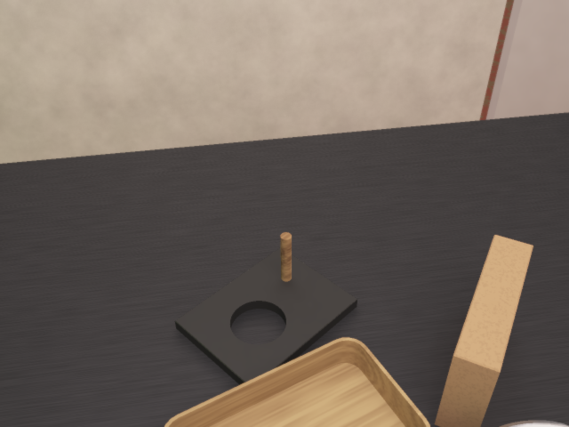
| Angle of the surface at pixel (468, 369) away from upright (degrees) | 0 |
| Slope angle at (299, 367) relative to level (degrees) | 90 |
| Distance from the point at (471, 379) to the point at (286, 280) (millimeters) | 162 |
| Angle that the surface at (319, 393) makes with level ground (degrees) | 0 |
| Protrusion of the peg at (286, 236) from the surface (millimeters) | 42 |
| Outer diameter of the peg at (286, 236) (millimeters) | 8 |
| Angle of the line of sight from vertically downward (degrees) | 50 |
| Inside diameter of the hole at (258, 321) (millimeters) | 39 |
